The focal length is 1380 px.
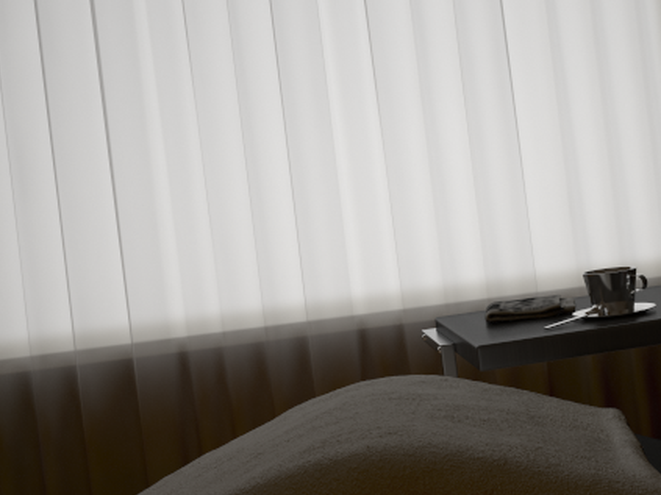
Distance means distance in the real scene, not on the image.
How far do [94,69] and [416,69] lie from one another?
79cm

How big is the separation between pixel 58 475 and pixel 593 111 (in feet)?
5.19

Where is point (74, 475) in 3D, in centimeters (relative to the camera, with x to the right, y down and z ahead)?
(-62, 56, 351)

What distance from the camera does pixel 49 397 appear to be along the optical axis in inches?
137

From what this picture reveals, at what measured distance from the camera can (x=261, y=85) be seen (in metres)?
3.41

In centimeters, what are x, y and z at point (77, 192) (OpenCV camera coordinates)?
(-61, -14, 345)

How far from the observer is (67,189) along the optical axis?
3436 mm

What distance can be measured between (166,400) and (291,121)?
0.75 m

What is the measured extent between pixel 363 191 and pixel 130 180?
563mm

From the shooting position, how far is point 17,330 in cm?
351

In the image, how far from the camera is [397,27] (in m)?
3.37

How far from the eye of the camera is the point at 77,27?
3.44 m

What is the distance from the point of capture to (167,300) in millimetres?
3467

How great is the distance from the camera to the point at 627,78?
3.33m

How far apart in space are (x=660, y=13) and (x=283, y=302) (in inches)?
46.1

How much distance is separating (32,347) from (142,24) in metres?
0.83

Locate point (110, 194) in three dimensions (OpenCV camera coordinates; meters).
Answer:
(-0.54, -0.13, 3.48)

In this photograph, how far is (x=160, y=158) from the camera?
3466mm
